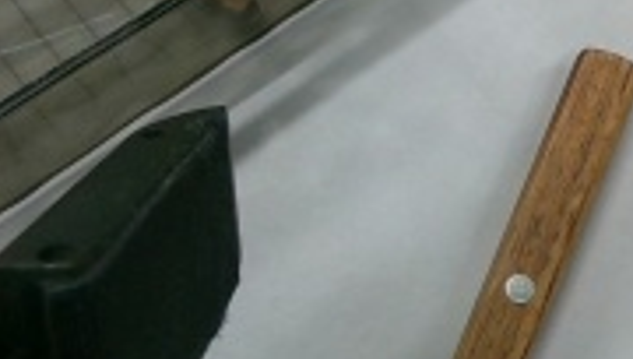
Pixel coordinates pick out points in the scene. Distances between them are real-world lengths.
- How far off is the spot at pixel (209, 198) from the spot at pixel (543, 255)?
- The direct distance between the spot at pixel (543, 255) and the spot at pixel (209, 198) works out to 0.090 m.
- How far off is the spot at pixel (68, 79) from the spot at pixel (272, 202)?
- The direct distance between the spot at pixel (272, 202) and the spot at pixel (68, 79) works out to 0.050 m.
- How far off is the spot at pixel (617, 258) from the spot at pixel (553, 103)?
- The direct distance between the spot at pixel (553, 103) and the spot at pixel (617, 258) works out to 0.041 m.
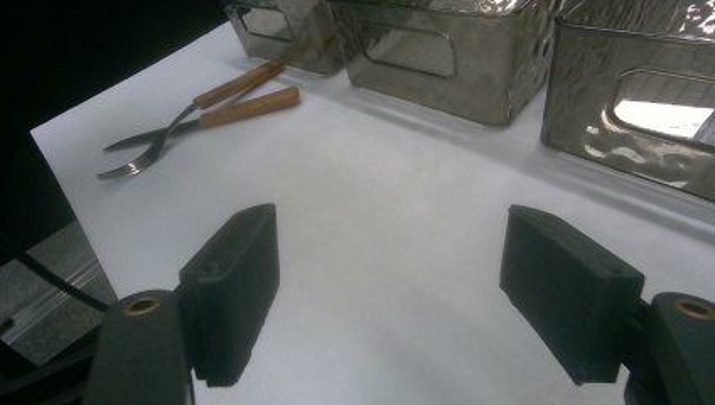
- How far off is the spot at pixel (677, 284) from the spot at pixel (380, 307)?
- The direct distance between the spot at pixel (380, 307) and the spot at pixel (677, 284) works out to 0.130 m.
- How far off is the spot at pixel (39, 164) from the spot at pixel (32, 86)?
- The direct distance between the spot at pixel (32, 86) and the spot at pixel (39, 164) works out to 0.243 m.
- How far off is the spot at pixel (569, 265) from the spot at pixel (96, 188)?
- The direct distance between the spot at pixel (96, 188) and the spot at pixel (569, 265) works out to 0.365 m.
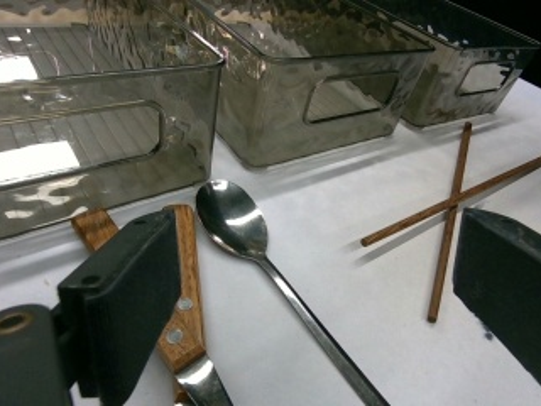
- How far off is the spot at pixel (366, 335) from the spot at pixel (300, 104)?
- The direct distance between the spot at pixel (300, 104) and the spot at pixel (366, 335) works out to 0.136 m.
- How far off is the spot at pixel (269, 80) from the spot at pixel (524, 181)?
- The direct distance between the spot at pixel (524, 181) and the spot at pixel (269, 80) works out to 0.243 m.
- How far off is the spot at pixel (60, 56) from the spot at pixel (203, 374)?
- The direct distance between the spot at pixel (203, 374) and the spot at pixel (60, 56) works out to 0.294 m.
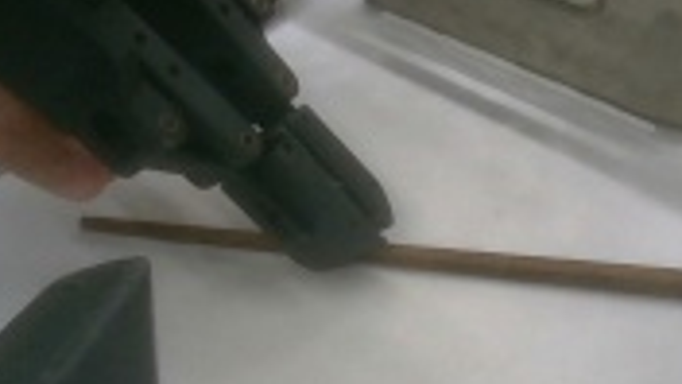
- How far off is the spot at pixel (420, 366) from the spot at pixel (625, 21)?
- The direct distance between the spot at pixel (625, 21) and the spot at pixel (420, 366) works out to 0.114 m.
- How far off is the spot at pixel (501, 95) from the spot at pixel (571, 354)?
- The direct distance between the spot at pixel (571, 354) and the spot at pixel (501, 95) works out to 0.107 m.
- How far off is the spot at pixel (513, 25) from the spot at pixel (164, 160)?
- The direct distance between the spot at pixel (164, 160) and the spot at pixel (513, 25) works out to 0.130 m.
